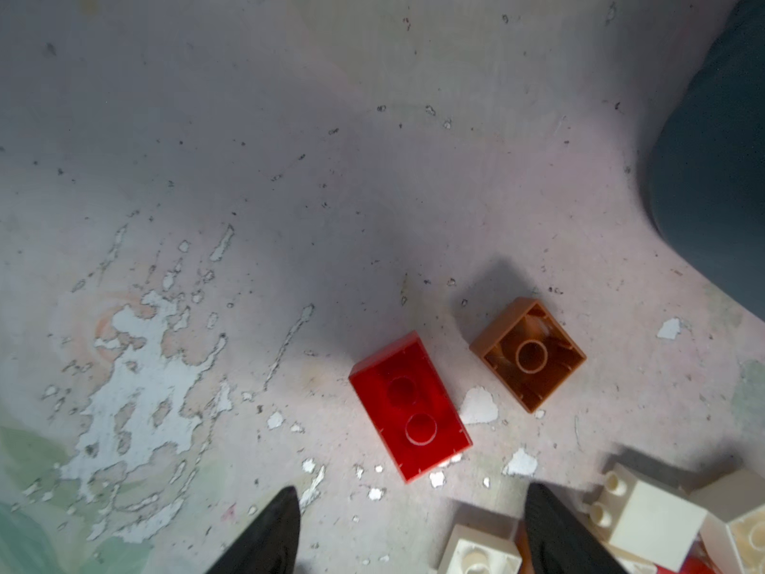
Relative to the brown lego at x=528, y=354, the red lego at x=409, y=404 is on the left in the image.
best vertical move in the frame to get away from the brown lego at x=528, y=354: down
